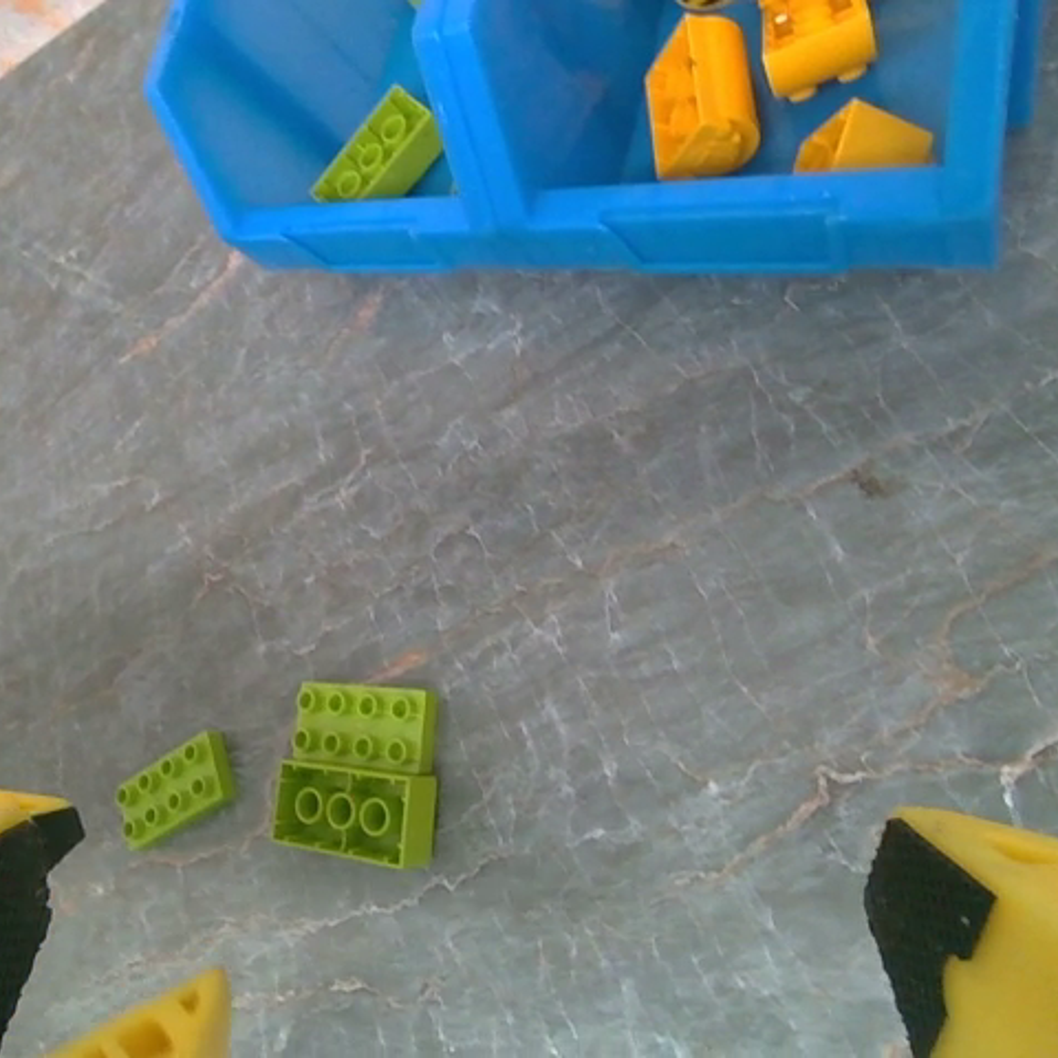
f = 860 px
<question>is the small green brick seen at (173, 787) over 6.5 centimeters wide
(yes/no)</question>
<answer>No</answer>
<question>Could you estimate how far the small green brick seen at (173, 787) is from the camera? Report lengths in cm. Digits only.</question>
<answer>39.2</answer>
